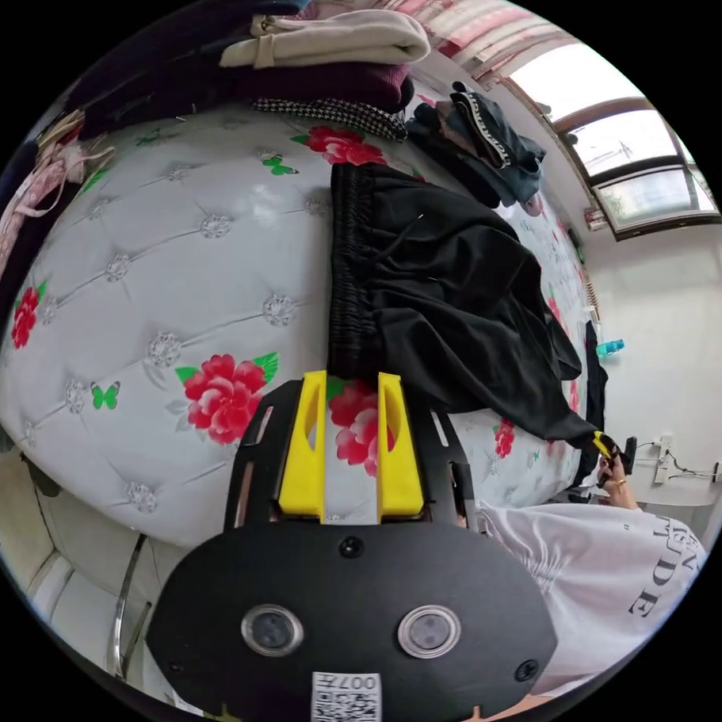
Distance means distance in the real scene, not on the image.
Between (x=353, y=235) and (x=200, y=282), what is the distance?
0.192 m

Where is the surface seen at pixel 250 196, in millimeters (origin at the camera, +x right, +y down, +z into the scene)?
(-144, -220, 227)

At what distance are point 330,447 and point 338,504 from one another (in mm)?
74

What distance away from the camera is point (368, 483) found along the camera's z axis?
250 millimetres

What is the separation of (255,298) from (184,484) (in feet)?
0.699

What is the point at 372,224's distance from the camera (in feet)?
0.949

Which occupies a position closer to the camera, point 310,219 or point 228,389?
point 228,389

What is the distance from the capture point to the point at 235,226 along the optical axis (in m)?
0.217

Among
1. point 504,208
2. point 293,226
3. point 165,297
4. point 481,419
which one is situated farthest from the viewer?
point 504,208

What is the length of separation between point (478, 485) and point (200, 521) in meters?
0.440

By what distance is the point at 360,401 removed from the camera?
0.262m

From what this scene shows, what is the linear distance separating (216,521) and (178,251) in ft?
0.989

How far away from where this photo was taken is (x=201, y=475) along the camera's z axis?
0.171m

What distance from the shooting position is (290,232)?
0.810 ft

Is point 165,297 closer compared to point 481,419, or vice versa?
point 165,297

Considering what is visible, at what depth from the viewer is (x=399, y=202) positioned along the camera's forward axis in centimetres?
29.1

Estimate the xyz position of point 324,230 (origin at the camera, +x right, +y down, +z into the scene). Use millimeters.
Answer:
(-48, -175, 268)

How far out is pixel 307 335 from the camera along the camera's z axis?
0.245m

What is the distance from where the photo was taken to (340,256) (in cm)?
25.9

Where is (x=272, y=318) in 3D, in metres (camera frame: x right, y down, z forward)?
(-0.097, -0.047, 0.230)

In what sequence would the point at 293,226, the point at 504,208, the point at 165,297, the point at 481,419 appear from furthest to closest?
the point at 504,208 > the point at 481,419 > the point at 293,226 > the point at 165,297

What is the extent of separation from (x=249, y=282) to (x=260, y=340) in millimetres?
68

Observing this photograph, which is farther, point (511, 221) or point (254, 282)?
point (511, 221)
